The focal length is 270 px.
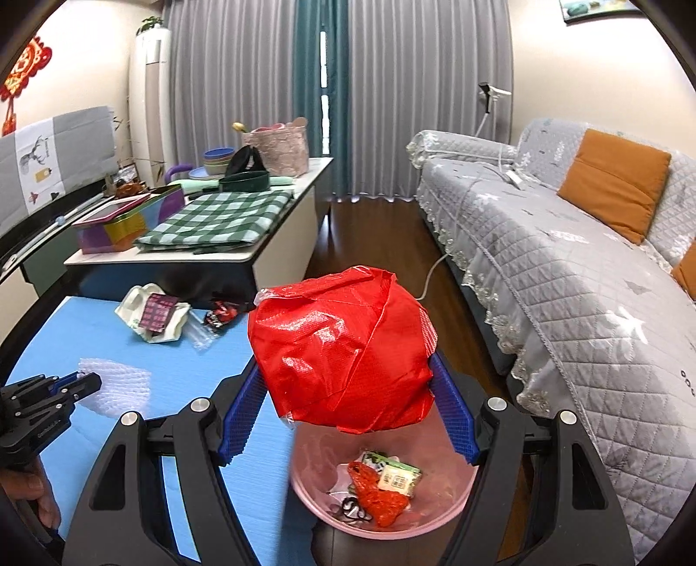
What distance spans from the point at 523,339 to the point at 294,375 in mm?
553

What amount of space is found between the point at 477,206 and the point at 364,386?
0.80m

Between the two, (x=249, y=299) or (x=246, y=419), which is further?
(x=249, y=299)

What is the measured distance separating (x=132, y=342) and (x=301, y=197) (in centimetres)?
52.0

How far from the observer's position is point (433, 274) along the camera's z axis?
109.2cm

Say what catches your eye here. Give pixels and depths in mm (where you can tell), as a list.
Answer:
- bulky red plastic bag (344, 348): 96 mm
- pink bin (313, 501)
- grey quilted sofa (566, 282): 349 mm

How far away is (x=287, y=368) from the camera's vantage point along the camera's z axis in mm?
93

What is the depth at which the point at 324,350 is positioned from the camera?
96 millimetres

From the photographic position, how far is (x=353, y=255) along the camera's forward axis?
1246 millimetres

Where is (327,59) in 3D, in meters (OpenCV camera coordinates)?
(-0.155, -1.739, 1.507)

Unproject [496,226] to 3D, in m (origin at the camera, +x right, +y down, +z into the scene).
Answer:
(0.387, -0.154, 0.606)

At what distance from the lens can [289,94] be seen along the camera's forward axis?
1.66 m

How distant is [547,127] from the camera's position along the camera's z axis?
3.352 feet

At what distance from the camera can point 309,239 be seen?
0.83 metres

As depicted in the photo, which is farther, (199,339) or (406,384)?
(199,339)

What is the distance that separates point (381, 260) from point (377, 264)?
0.05 metres

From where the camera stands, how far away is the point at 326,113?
179.3 centimetres

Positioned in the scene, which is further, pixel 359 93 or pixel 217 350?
pixel 359 93
